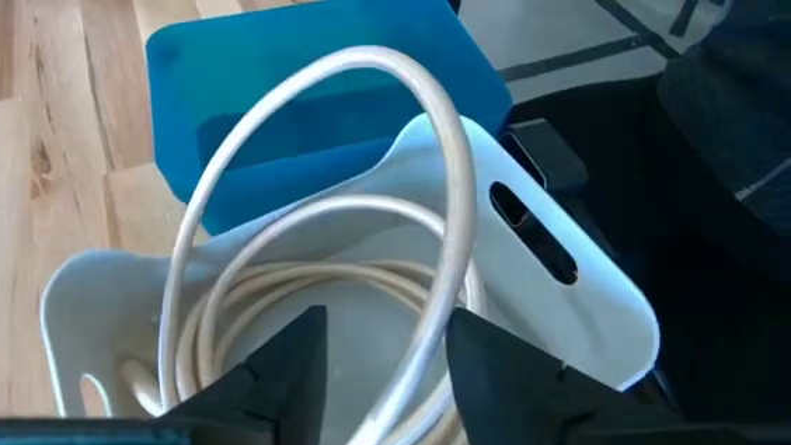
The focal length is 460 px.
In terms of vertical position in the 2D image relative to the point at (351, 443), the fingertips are further up.
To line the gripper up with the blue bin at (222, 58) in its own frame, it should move 0.093 m left and 0.077 m up.
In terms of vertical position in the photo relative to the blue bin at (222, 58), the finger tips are further down.
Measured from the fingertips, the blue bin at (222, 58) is 0.263 m away.
